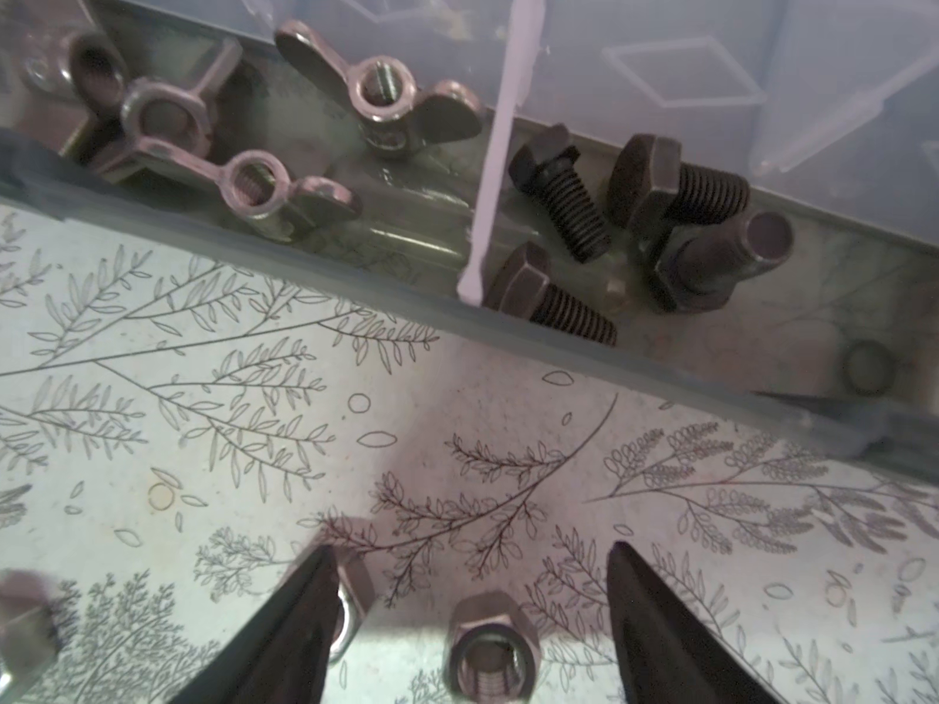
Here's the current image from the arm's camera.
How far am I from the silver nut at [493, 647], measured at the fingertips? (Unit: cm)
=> 3.4 cm
